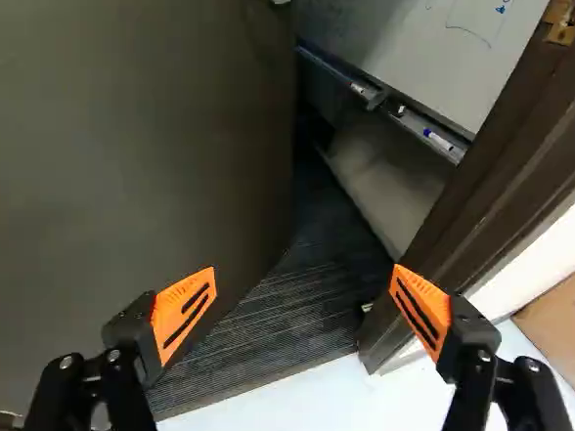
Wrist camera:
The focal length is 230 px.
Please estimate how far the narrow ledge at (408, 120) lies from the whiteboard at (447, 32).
approximately 25.8 centimetres

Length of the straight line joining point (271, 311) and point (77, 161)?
approximately 84.7 centimetres

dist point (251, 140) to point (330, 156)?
approximately 121.0 centimetres

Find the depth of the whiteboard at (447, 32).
approximately 64.8 centimetres

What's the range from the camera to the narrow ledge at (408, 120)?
approximately 81.8 centimetres

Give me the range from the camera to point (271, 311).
approximately 100.9 centimetres

